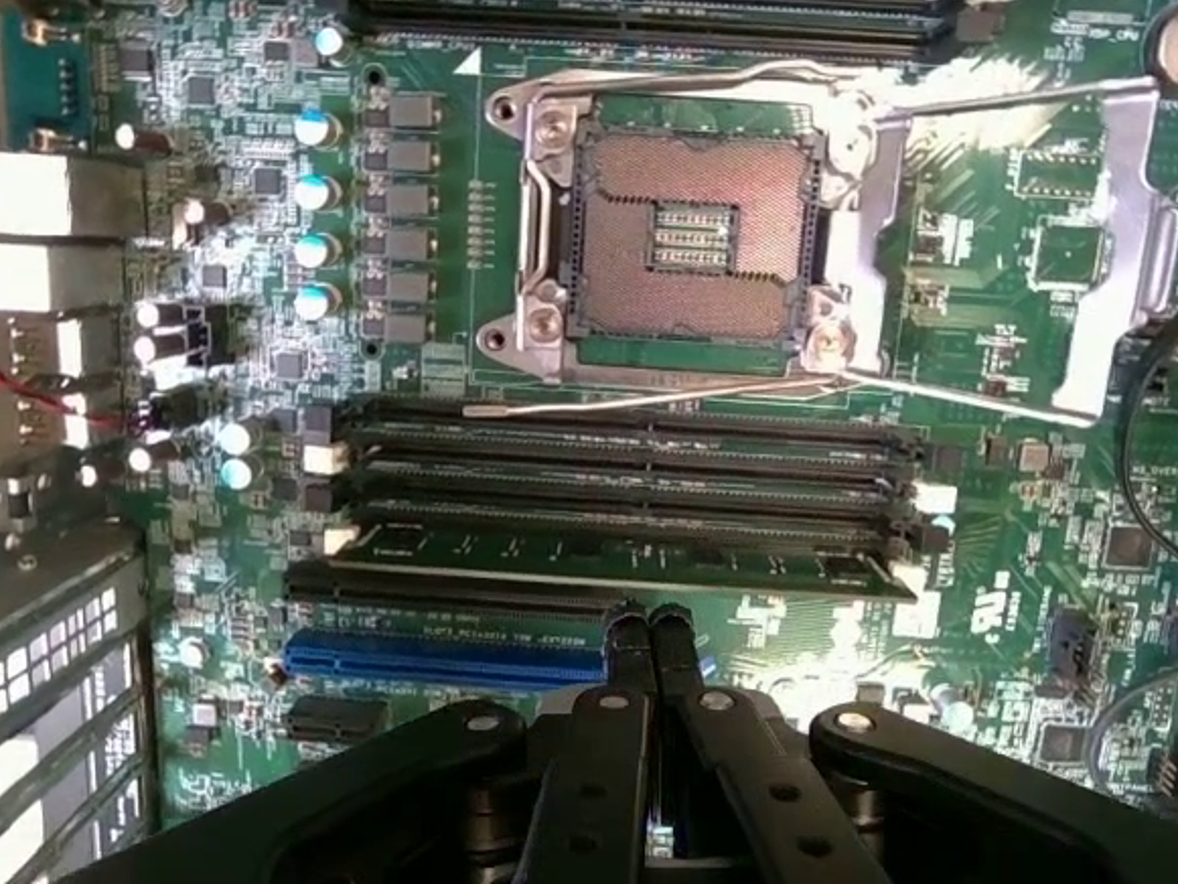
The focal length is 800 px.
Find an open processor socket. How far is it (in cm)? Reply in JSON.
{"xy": [690, 234], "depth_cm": 19.4}
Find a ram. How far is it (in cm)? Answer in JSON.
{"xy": [613, 560], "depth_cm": 19.3}
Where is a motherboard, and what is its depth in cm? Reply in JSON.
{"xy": [1020, 580], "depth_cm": 20.9}
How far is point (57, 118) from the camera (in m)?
0.19
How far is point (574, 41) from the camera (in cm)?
18.7
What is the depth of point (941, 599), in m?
0.21
